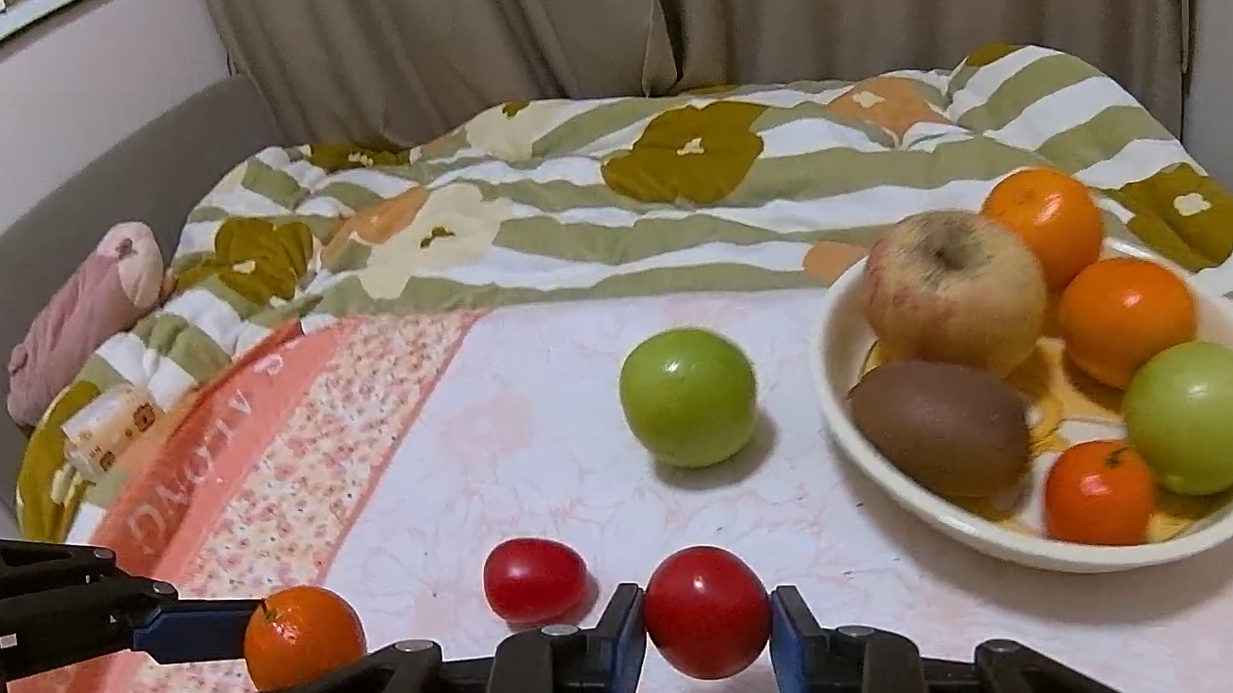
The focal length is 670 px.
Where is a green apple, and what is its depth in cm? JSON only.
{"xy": [687, 397], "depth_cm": 23.6}
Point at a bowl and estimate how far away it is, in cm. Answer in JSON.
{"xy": [999, 537], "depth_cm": 17.6}
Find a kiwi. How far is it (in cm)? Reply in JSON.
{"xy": [940, 427], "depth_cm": 20.4}
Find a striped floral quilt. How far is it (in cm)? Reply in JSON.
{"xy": [602, 178], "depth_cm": 92.7}
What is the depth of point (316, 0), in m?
1.103
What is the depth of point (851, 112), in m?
0.938
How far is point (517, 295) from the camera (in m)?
0.773
